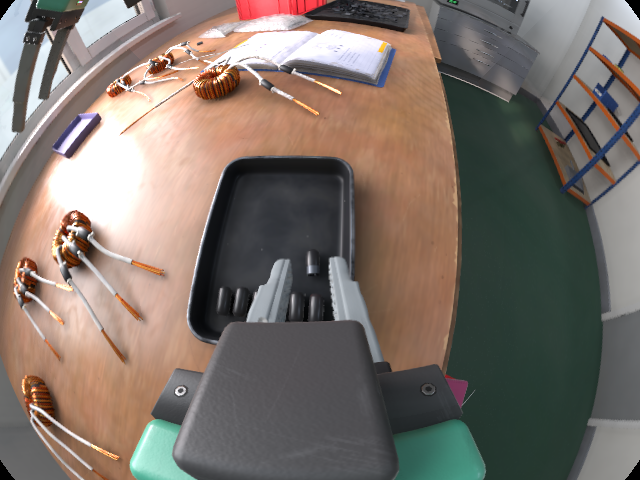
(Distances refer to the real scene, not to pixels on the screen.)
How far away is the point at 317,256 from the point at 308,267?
0.014 metres

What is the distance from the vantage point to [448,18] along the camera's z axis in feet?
3.986

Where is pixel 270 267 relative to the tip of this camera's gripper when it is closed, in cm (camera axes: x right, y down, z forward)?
(-4.4, 0.8, 7.0)

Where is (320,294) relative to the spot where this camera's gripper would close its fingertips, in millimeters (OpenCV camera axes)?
(7, 30, 48)

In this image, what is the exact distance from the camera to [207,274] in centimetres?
22.6

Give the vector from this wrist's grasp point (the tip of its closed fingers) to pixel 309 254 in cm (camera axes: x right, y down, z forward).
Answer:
(-0.3, -0.7, 6.1)

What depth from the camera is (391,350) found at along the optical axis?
0.204 meters

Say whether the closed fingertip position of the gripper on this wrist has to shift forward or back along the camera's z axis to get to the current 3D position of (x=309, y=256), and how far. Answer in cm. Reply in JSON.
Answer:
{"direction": "forward", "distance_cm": 6.1}

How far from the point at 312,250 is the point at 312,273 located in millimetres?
23

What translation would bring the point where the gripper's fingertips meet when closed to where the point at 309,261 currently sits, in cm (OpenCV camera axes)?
(-0.3, 0.0, 5.9)

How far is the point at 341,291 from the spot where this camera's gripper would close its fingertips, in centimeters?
5.2

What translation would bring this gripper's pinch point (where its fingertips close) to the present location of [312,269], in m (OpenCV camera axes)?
(0.000, 0.007, 0.055)

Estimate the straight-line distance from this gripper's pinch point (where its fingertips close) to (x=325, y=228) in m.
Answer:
0.094

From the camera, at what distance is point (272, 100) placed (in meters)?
0.360

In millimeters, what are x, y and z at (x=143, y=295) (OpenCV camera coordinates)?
(-216, 68, 225)

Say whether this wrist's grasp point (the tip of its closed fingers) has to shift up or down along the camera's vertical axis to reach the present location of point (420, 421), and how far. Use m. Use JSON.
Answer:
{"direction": "down", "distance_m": 0.022}

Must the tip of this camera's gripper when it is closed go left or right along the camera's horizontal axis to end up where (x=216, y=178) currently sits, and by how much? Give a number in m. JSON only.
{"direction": "left", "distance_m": 0.134}

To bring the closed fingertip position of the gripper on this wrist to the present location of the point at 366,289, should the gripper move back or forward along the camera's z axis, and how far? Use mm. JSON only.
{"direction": "forward", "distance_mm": 63}

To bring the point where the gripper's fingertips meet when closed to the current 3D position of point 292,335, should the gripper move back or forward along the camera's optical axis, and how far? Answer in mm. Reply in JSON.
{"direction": "back", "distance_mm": 123}
